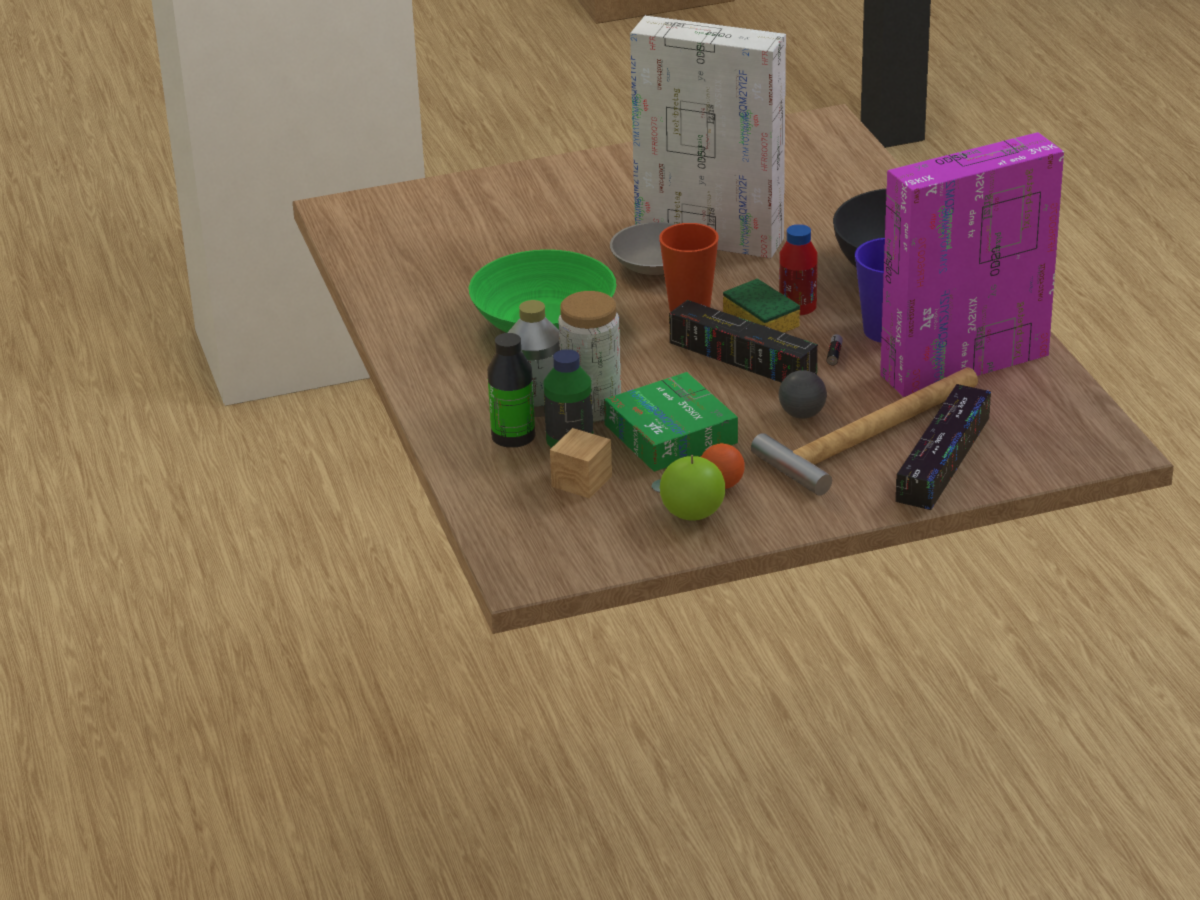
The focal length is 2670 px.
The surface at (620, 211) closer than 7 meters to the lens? yes
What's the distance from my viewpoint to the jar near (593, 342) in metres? 3.08 meters
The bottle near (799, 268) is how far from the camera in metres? 3.30 meters
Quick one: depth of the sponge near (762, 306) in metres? 3.30 meters
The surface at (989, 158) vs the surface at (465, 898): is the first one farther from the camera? no
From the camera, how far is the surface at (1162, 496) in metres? 4.50 meters
